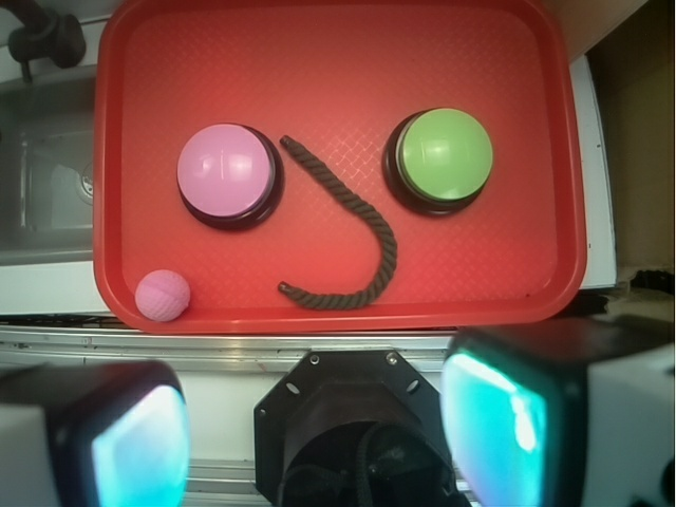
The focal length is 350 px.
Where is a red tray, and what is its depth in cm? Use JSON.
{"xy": [339, 64], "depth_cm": 30.3}
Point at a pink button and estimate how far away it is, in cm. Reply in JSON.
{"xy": [224, 170], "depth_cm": 26.2}
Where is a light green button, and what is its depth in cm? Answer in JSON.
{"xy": [444, 154], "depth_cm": 26.4}
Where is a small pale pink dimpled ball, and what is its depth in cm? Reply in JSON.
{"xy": [163, 295], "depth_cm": 26.7}
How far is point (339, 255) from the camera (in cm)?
29.5
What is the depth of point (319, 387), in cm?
26.6
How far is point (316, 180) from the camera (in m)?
0.297
